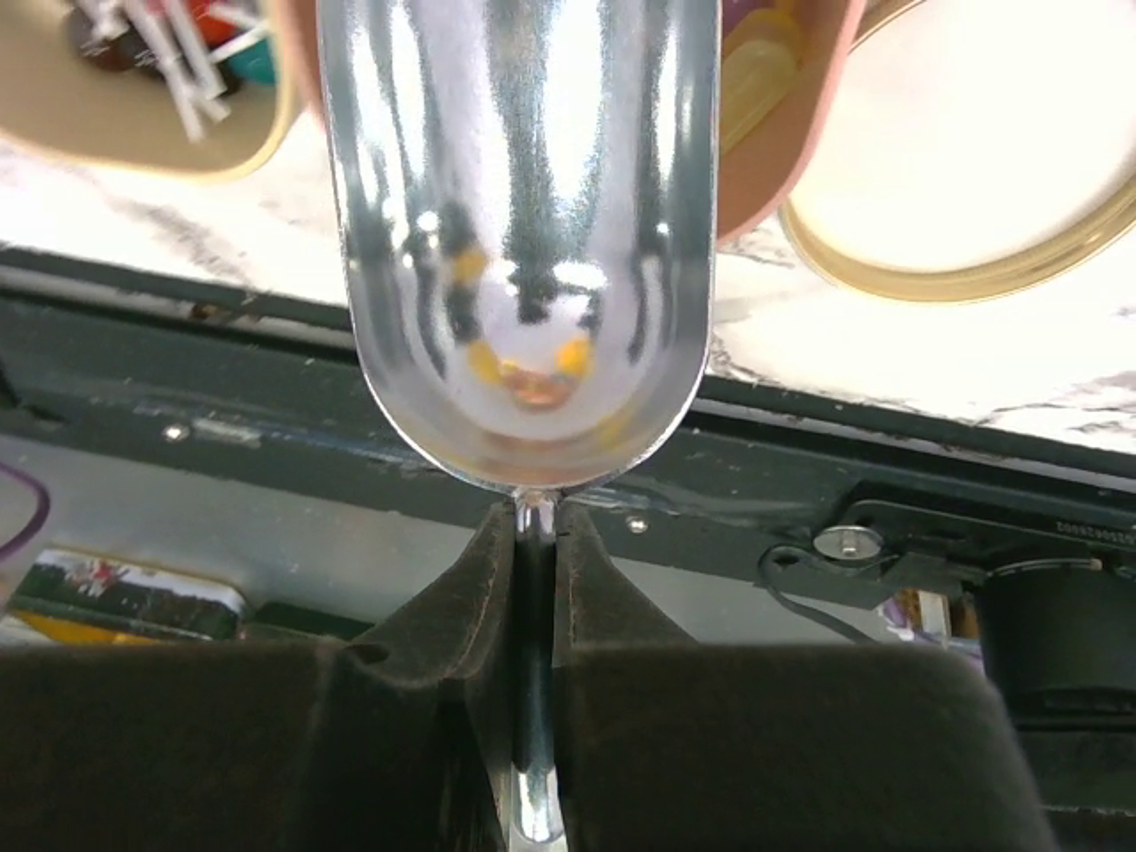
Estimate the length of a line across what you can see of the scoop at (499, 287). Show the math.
Real span: about 5.8 cm
Opposite edges: (348, 287), (710, 287)
Span in the image = 710 - 348 = 362 px
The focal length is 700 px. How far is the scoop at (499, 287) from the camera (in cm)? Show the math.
Depth = focal length * real span / span in the image = 700 * 5.8 / 362 = 11.2 cm
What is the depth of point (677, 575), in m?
0.390
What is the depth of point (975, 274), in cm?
19.1
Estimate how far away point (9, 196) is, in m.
0.242
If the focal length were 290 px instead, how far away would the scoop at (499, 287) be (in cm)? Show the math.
Depth = focal length * real span / span in the image = 290 * 5.8 / 362 = 4.6 cm
